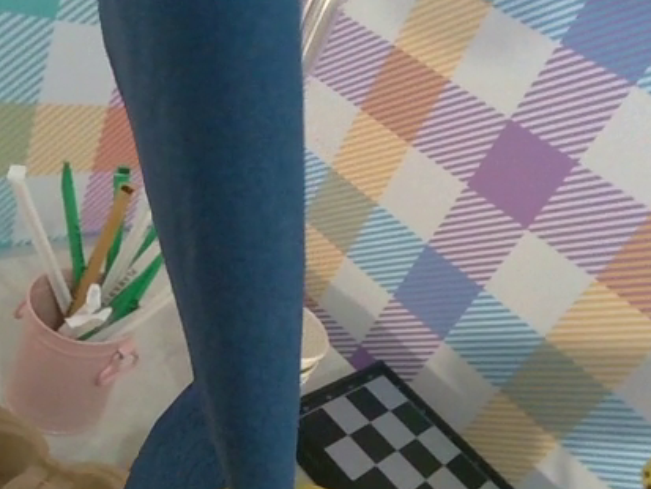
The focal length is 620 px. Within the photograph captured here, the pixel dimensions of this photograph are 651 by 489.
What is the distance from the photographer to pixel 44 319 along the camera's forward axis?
515mm

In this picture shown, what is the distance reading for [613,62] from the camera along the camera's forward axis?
2.147ft

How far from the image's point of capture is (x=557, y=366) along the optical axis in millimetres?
717

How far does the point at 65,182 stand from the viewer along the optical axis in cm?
48.6

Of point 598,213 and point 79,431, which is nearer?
point 79,431

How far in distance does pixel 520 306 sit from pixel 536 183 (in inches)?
5.55

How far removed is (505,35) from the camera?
71.2 centimetres

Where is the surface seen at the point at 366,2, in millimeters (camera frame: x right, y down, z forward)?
(49, -302, 803)

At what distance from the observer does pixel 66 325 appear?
43.9 cm

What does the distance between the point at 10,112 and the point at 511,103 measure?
0.53 m

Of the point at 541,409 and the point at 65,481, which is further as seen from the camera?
the point at 541,409

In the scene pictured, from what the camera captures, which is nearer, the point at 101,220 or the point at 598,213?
the point at 598,213

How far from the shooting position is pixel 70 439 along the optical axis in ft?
1.68

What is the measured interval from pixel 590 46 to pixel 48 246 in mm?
561

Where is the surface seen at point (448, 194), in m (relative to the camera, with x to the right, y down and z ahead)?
(0.147, -0.059, 0.771)

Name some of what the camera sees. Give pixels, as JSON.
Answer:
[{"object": "blue sheet", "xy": [223, 220]}]

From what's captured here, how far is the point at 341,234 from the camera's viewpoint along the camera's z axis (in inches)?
34.15

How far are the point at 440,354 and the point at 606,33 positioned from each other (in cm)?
40.1
